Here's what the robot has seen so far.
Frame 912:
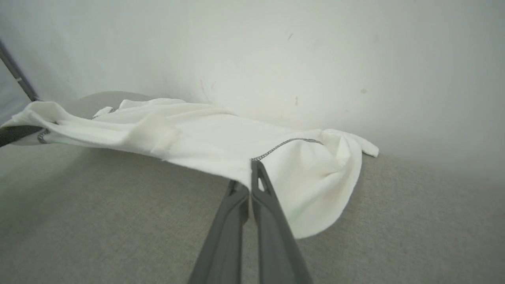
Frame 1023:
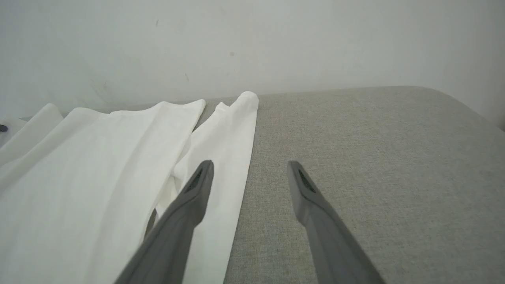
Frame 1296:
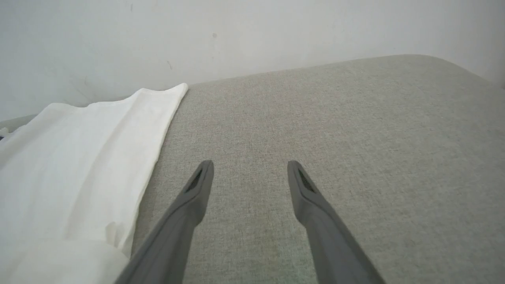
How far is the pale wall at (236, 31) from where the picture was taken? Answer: ~44.0 cm
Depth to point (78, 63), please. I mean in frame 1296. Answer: ~45.8 cm
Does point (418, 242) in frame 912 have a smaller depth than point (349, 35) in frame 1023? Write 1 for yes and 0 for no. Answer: 1
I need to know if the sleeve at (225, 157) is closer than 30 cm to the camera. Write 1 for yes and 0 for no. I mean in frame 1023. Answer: 1
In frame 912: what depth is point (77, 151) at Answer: ~29.2 cm
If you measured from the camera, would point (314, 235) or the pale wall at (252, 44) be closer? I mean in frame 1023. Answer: point (314, 235)
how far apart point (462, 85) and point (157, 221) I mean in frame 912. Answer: ~48.9 cm
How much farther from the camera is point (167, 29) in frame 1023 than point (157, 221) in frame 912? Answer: 23.7 cm
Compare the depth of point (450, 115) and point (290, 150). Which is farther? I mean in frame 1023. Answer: point (450, 115)
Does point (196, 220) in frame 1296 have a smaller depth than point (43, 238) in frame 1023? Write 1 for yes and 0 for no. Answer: 1
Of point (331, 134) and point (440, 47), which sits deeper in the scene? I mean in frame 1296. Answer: point (440, 47)
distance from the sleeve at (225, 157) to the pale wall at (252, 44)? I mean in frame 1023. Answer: ~33.6 cm
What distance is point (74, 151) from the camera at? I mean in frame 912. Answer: ~29.1 cm
